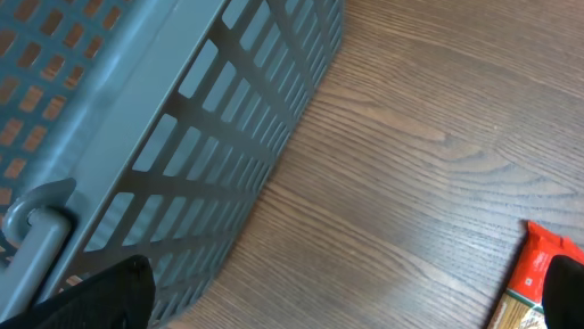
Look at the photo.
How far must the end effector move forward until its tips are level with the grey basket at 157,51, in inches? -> 2.7 in along the approach axis.
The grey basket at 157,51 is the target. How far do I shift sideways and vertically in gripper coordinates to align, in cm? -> Go 6.9 cm to the left and 4.3 cm up.
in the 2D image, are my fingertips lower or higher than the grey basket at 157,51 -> In the 2D image, the fingertips appear lower than the grey basket at 157,51.
